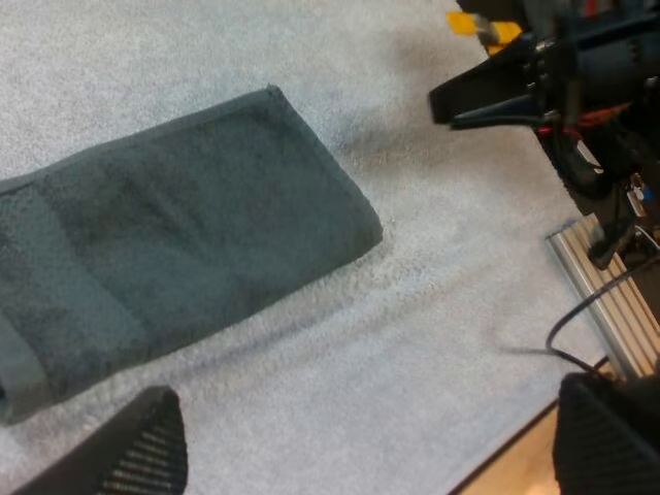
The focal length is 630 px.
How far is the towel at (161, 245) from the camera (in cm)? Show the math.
Real size ≈ 14.6 cm
Endpoints: (115, 140), (202, 337)
Size in the image = √((202 − 115)² + (337 − 140)²) = 215 px
Depth = focal length × real size ÷ size in the image = 630 × 14.6 ÷ 215 = 42.8 cm
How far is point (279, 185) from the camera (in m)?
0.478
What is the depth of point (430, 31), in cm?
66.2
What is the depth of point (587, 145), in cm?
116.7
